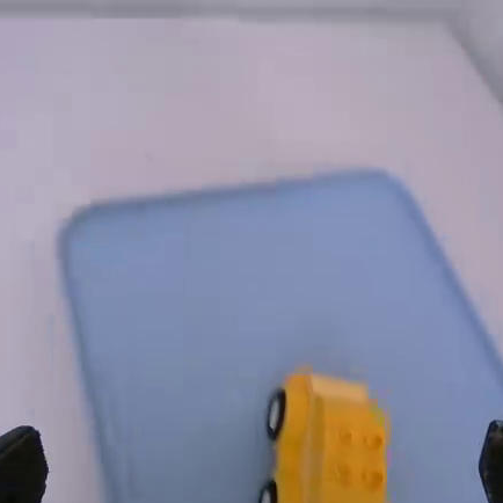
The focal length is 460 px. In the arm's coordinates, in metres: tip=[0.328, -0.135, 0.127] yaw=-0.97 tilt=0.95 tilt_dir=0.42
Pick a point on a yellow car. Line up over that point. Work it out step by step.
Yellow car: pixel (322, 501)
Going straight down, the gripper lands at: (186, 491)
Error right in the picture ≈ 0.054 m
Error up in the picture ≈ -0.006 m
Picture right, in the arm's axes = (cos(yaw), sin(yaw)) = (cos(-0.97), sin(-0.97)) = (0.565, -0.825)
Picture up, in the arm's axes = (-sin(yaw), cos(yaw)) = (0.825, 0.565)
Move = error right × picture right + error up × picture up = 0.054 × (0.565, -0.825) + (-0.006) × (0.825, 0.565) = (0.026, -0.048) m
New position = tip + move = (0.328, -0.135) + (0.026, -0.048) = (0.354, -0.183) m
Length of the move = √(0.026² + (-0.048)²) = 0.055 m
Lined up already (within 0.02 m)? 0.055 ≥ 0.02, so no
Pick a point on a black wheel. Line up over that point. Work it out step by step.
Black wheel: pixel (276, 406)
Going straight down, the gripper lands at: (186, 491)
Error right in the picture ≈ 0.046 m
Error up in the picture ≈ 0.044 m
Picture right, in the arm's axes = (cos(yaw), sin(yaw)) = (cos(-0.97), sin(-0.97)) = (0.565, -0.825)
Picture up, in the arm's axes = (-sin(yaw), cos(yaw)) = (0.825, 0.565)
Move = error right × picture right + error up × picture up = 0.046 × (0.565, -0.825) + 0.044 × (0.825, 0.565) = (0.062, -0.013) m
New position = tip + move = (0.328, -0.135) + (0.062, -0.013) = (0.390, -0.148) m
Length of the move = √(0.062² + (-0.013)²) = 0.063 m
Lined up already (within 0.02 m)? 0.063 ≥ 0.02, so no
